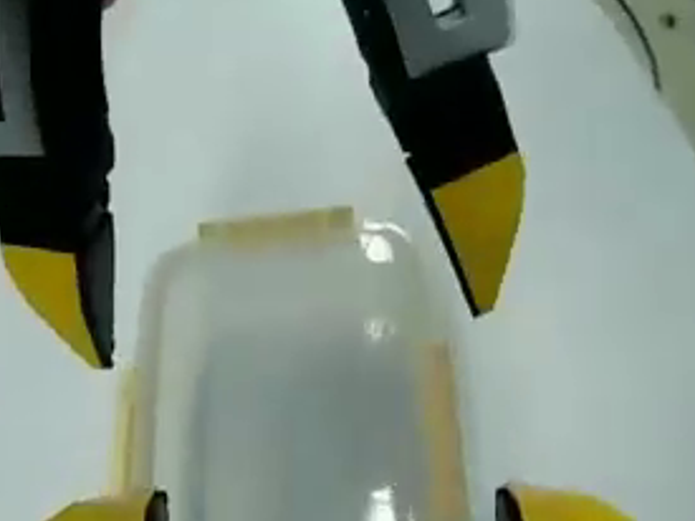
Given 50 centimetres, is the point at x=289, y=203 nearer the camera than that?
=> yes
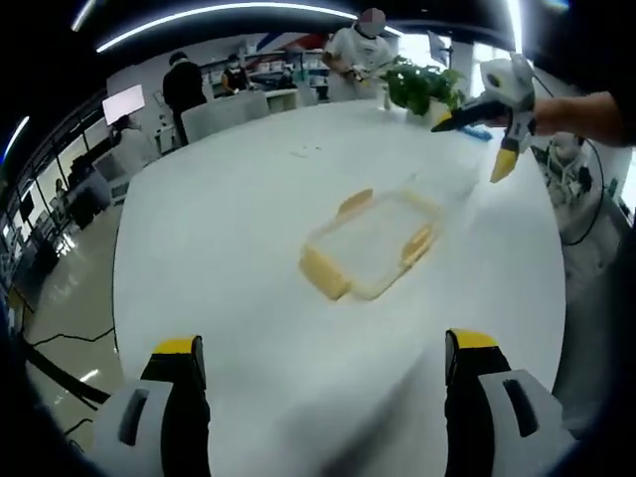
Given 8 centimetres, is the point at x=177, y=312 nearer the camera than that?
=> no
